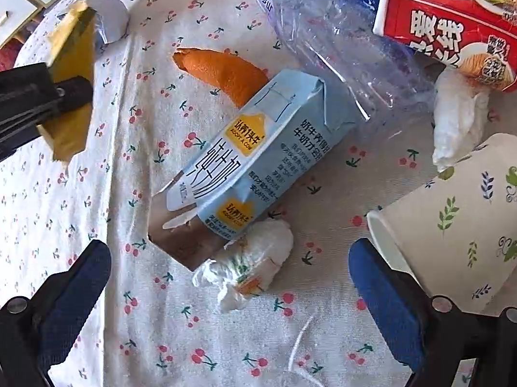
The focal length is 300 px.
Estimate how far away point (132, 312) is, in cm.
18.9
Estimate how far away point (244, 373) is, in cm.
14.9
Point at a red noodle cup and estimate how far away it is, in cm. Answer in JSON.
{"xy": [458, 4], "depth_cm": 9.8}
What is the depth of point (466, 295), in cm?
8.2
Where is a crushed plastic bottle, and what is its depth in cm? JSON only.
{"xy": [327, 29], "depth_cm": 15.2}
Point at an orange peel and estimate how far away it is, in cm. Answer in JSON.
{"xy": [227, 72], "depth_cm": 19.2}
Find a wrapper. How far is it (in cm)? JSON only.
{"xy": [72, 59], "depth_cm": 15.9}
